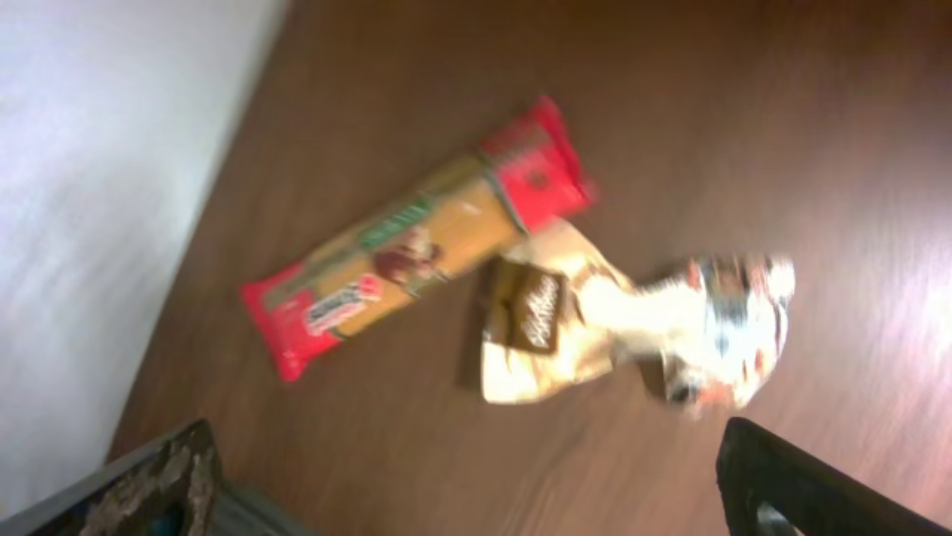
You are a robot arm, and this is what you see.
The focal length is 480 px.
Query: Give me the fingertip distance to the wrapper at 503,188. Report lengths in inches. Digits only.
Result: 11.8
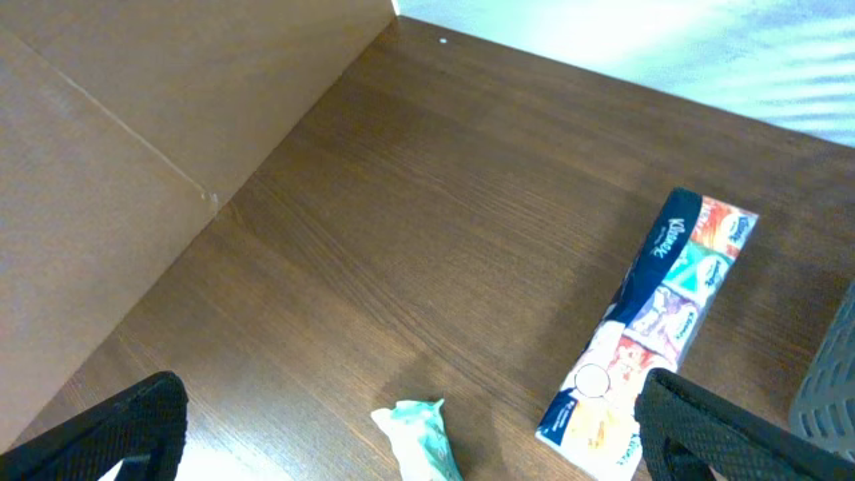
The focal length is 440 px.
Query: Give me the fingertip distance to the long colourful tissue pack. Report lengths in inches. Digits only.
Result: 12.6
